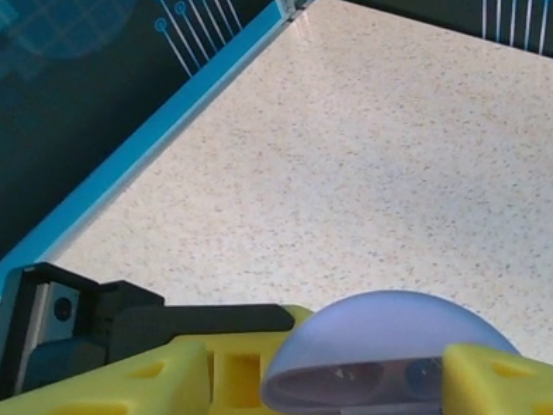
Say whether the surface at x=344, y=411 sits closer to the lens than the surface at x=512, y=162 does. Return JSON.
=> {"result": true}
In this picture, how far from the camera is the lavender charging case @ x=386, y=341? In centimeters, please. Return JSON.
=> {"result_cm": 9.3}
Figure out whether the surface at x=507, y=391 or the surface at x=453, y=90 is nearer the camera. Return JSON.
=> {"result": "surface at x=507, y=391"}
